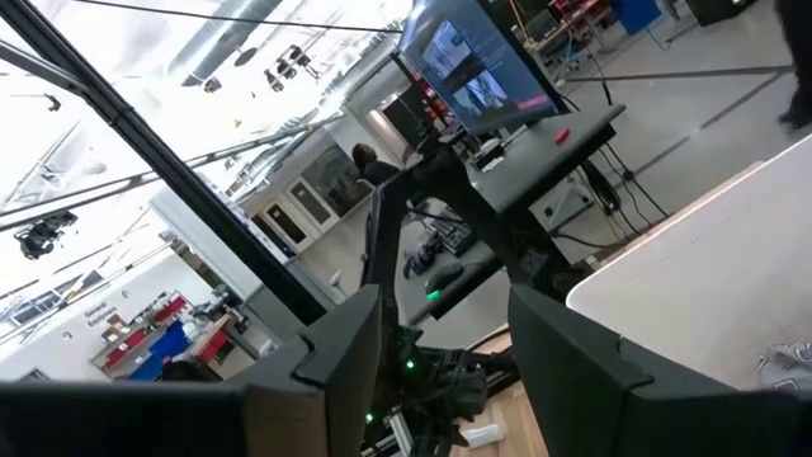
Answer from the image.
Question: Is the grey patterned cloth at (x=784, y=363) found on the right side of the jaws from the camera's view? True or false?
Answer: true

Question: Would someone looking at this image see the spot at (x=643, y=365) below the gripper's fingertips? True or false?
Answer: True.

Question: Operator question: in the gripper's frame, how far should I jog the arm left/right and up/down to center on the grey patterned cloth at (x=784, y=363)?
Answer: Move 32.1 centimetres right and 18.0 centimetres down.

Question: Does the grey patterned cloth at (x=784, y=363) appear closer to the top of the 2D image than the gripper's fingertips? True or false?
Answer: False.

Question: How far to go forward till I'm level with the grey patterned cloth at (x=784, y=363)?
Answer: Looks like 19.9 centimetres.

